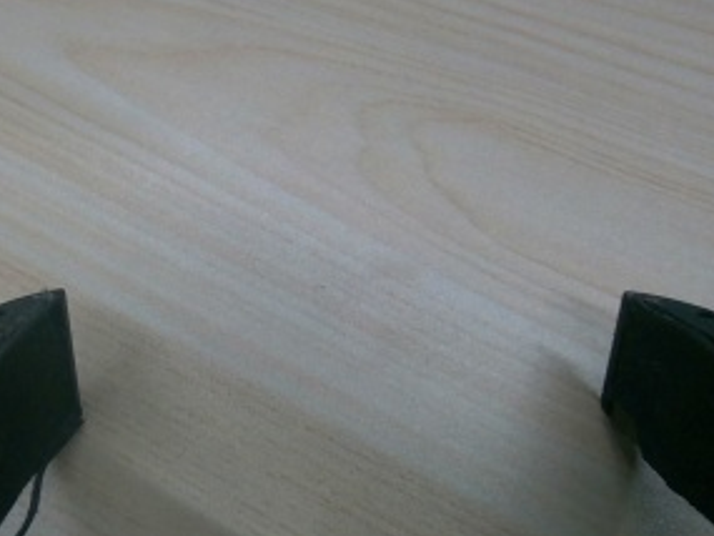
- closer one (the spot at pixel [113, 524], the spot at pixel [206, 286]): spot at pixel [113, 524]
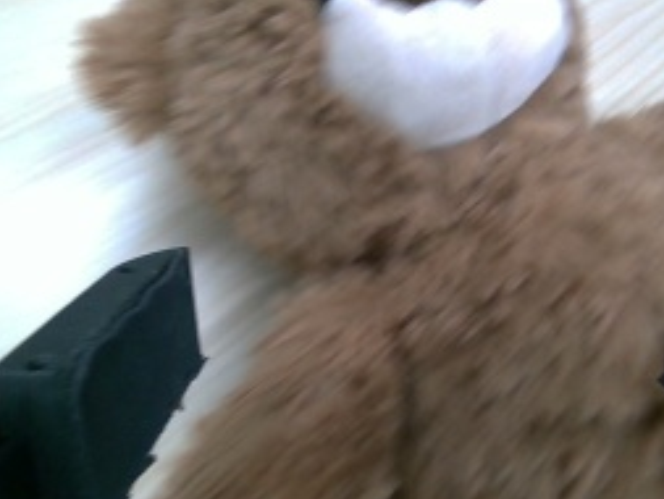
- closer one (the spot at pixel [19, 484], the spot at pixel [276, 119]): spot at pixel [19, 484]
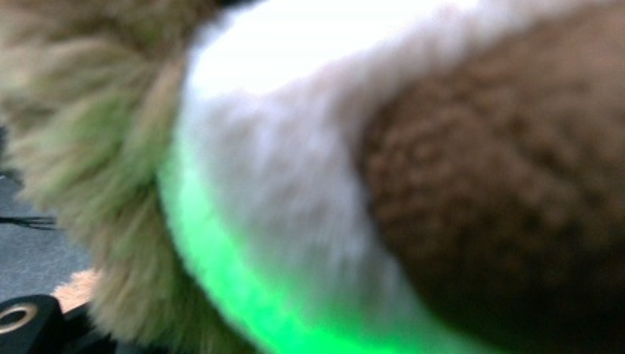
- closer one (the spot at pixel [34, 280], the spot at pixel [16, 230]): spot at pixel [34, 280]
